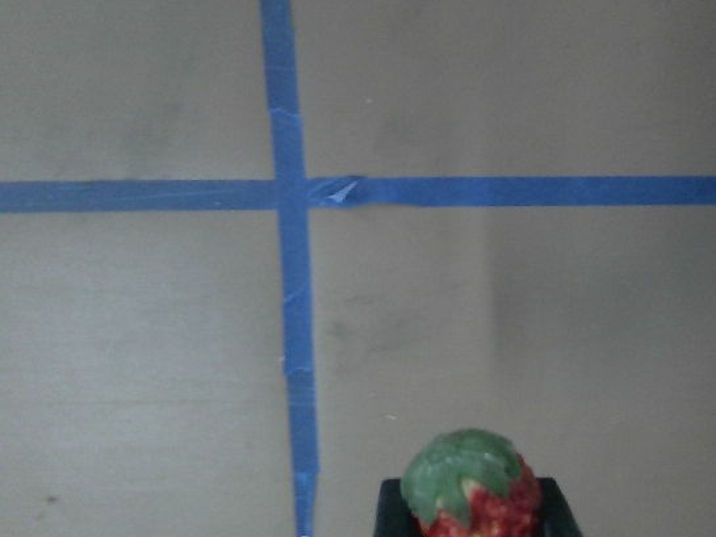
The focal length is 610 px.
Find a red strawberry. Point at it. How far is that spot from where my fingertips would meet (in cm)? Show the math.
Where the fingertips would meet: at (468, 516), depth ≈ 16.0 cm
Red strawberry: at (470, 491), depth ≈ 12.6 cm
Forward = object depth − fingertip depth = 12.6 − 16.0 = -3.4 cm
Right of the fingertips ≈ -0.2 cm
Down from the fingertips ≈ -1.7 cm
Straight-line distance = √(forward² + right² + down²) = √((-3.4)² + (-0.2)² + (-1.7)²) = 3.8 cm
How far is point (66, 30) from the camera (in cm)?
18.6
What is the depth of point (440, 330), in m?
0.215
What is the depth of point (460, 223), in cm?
20.6
